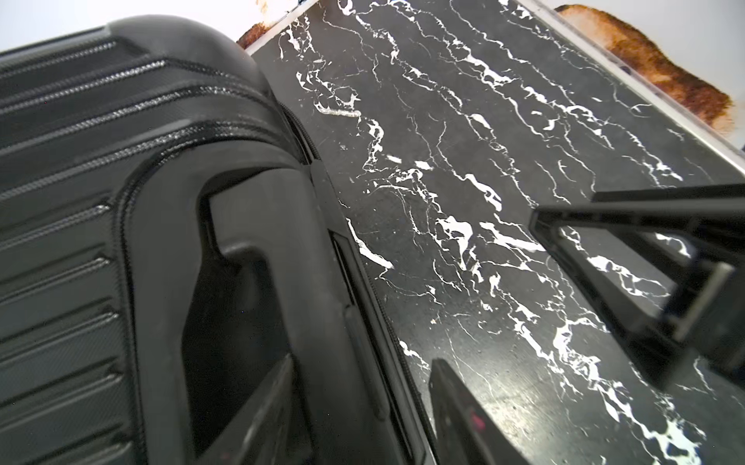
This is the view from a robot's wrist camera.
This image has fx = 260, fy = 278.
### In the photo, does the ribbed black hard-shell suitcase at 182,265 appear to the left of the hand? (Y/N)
Y

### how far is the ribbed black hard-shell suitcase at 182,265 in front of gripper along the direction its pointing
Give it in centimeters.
Roughly 1.4cm ahead of the tips.

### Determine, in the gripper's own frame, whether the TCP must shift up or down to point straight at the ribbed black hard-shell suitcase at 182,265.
Move the gripper up.

